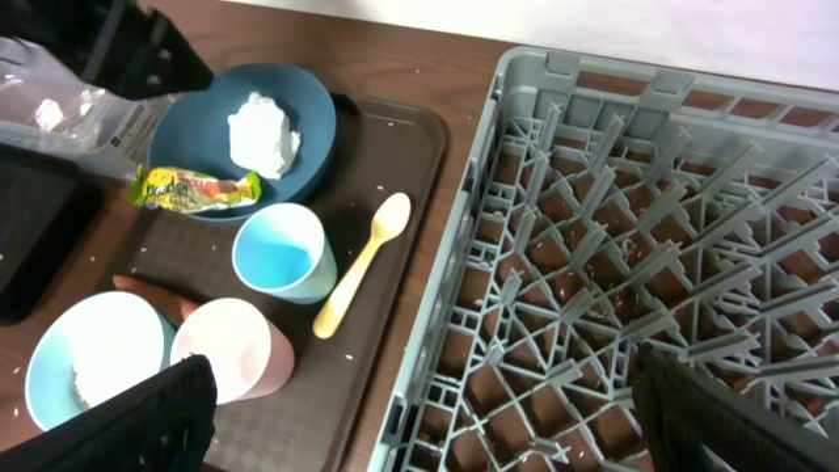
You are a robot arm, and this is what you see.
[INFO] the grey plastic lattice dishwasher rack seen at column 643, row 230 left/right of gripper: Right.
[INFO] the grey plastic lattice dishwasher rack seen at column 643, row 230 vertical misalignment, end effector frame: Down by 0.09 metres.
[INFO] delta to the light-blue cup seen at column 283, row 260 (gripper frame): Left by 0.12 metres, down by 0.11 metres, forward by 0.27 metres.
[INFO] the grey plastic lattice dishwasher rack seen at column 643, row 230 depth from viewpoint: 0.40 metres.
